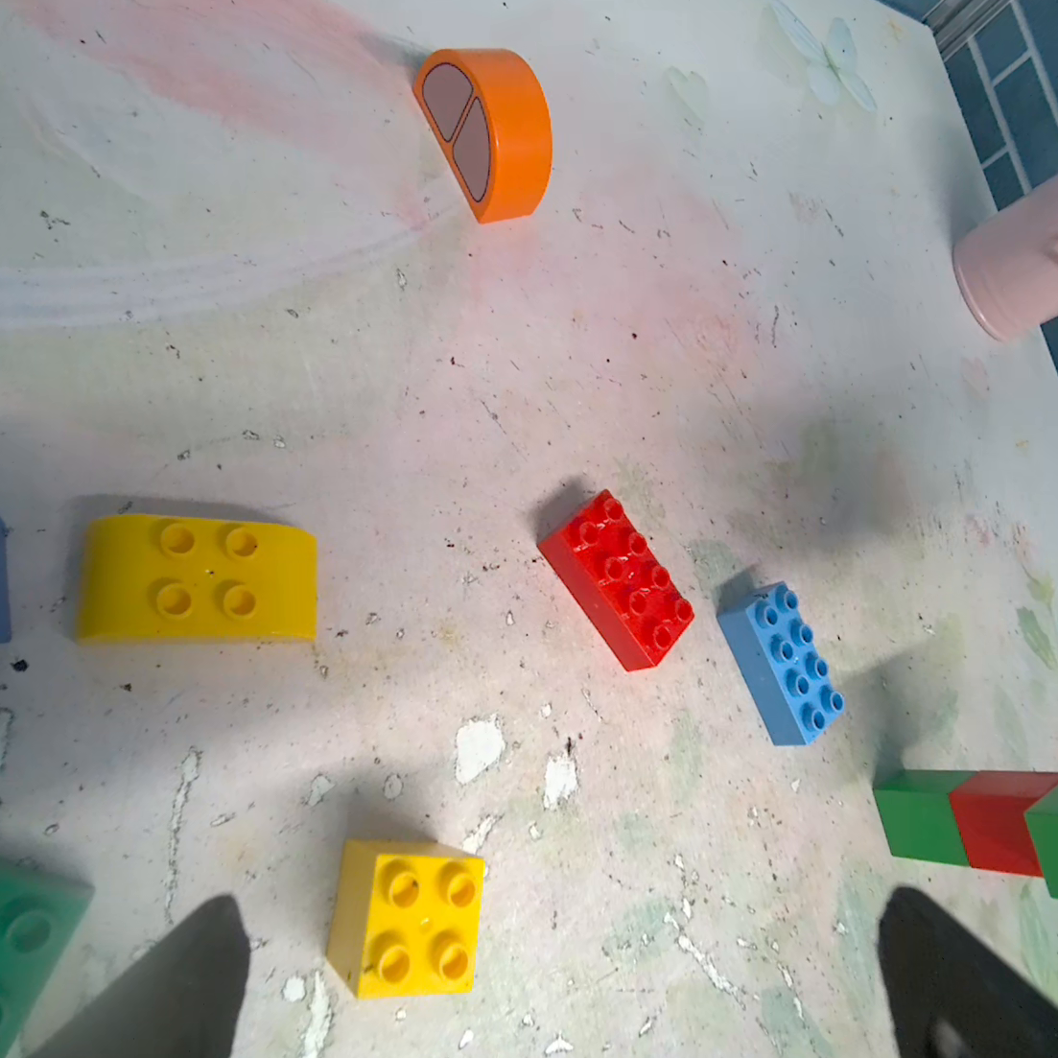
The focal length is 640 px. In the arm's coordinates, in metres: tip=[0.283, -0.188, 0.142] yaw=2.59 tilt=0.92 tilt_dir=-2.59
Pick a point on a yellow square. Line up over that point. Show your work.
Yellow square: pixel (408, 915)
Spot straight below the gripper: (356, 832)
Gap right in the image ~ 0.009 m
Gap up in the image ~ -0.018 m
Image right, in the arm's axes = (cos(yaw), sin(yaw)) = (cos(2.59), sin(2.59)) = (-0.852, 0.524)
Image up, in the arm's axes = (-sin(yaw), cos(yaw)) = (-0.524, -0.852)
Move = gap right * image right + gap up * image up = 0.009 * (-0.852, 0.524) + (-0.018) * (-0.524, -0.852) = (0.002, 0.020) m
Goal = tip + move = (0.283, -0.188) + (0.002, 0.020) = (0.285, -0.168) m
Distance to move = sqrt(0.002**2 + 0.020**2) = 0.02010 m
Lined up to begin with (within 0.02 m)? 0.02010 >= 0.02, so no
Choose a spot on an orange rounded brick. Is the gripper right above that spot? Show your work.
Orange rounded brick: pixel (488, 132)
Spot straight below the gripper: (356, 832)
Gap right in the image ~ 0.022 m
Gap up in the image ~ 0.246 m
Image right, in the arm's axes = (cos(yaw), sin(yaw)) = (cos(2.59), sin(2.59)) = (-0.852, 0.524)
Image up, in the arm's axes = (-sin(yaw), cos(yaw)) = (-0.524, -0.852)
Move = gap right * image right + gap up * image up = 0.022 * (-0.852, 0.524) + 0.246 * (-0.524, -0.852) = (-0.148, -0.198) m
Goal = tip + move = (0.283, -0.188) + (-0.148, -0.198) = (0.135, -0.386) m
Distance to move = sqrt((-0.148)**2 + (-0.198)**2) = 0.247 m
Lined up (within 0.02 m)? 0.247 >= 0.02, so no
